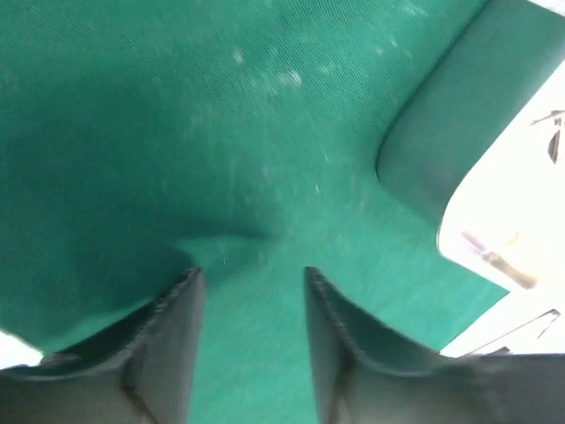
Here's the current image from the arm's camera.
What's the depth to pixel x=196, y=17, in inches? 3.9in
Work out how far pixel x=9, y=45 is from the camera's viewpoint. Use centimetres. 8.2cm
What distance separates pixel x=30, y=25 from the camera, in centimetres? 8.2cm
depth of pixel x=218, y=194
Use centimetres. 13.6cm
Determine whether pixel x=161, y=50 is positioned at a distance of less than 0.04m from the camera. no
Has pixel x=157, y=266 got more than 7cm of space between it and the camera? yes
